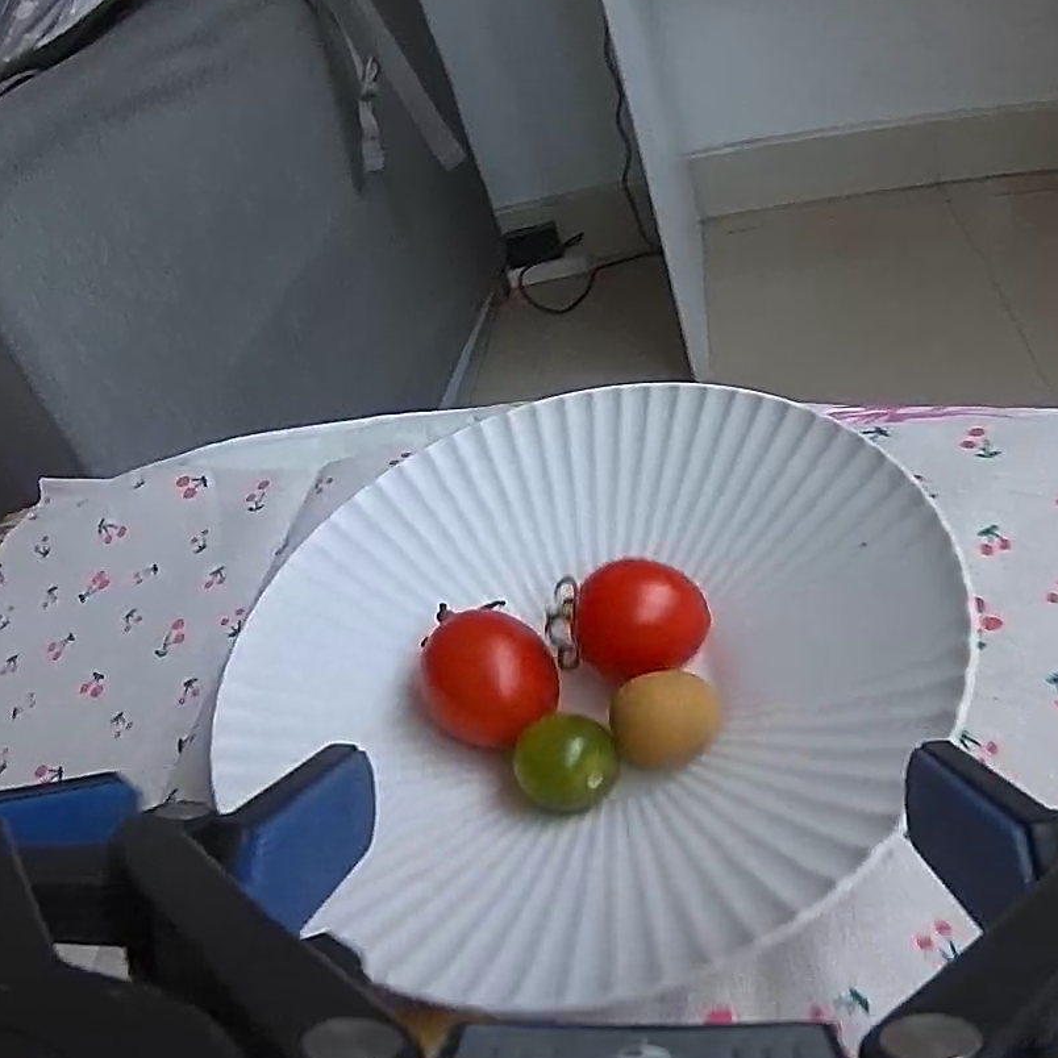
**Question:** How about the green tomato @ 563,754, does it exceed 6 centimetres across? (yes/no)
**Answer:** no

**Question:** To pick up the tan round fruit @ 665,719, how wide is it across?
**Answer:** 2.8 centimetres

